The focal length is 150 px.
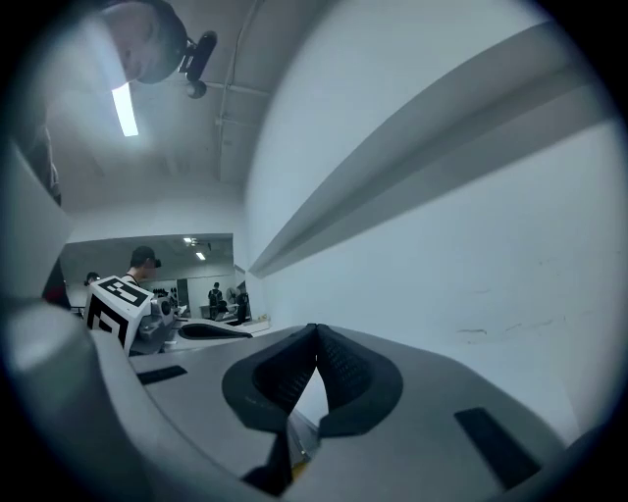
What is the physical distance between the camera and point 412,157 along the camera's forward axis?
0.36 metres

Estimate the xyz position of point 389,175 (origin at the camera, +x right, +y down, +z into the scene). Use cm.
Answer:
(24.7, -25.2, 44.0)

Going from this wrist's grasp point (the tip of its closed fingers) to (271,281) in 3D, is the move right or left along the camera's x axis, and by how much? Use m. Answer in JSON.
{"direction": "left", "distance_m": 0.473}

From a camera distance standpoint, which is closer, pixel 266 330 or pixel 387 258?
pixel 387 258

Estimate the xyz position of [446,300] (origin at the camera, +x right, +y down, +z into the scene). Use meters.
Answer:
(0.343, 0.133, 0.302)

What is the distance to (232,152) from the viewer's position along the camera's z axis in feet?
6.12

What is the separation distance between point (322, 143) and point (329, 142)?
4.1 centimetres

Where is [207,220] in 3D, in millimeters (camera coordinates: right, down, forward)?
(-1674, -459, 1983)

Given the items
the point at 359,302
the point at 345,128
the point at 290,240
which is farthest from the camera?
the point at 290,240

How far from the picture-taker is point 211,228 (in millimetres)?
1979

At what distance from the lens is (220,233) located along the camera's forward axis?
203.4 centimetres

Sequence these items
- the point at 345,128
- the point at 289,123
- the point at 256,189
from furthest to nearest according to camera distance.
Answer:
the point at 256,189 → the point at 289,123 → the point at 345,128

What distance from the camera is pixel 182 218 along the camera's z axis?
1.78 metres

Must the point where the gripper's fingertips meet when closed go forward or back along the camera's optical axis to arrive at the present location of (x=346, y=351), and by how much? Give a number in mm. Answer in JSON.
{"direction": "back", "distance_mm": 37}

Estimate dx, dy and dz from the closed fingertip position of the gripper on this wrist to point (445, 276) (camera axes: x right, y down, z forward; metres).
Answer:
(0.344, 0.015, 0.203)

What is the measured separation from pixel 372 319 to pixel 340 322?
197 mm

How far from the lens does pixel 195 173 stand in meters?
2.06

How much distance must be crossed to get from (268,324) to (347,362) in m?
1.69

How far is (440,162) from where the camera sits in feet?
0.98

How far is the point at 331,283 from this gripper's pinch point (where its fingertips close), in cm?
62.6

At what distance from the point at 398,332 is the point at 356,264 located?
0.29 m

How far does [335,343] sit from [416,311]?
428 mm

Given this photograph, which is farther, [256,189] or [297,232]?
[256,189]

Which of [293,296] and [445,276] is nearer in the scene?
[445,276]

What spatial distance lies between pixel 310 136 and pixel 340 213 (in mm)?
348

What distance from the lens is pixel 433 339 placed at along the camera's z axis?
31.5 centimetres

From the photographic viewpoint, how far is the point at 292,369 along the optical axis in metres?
0.07
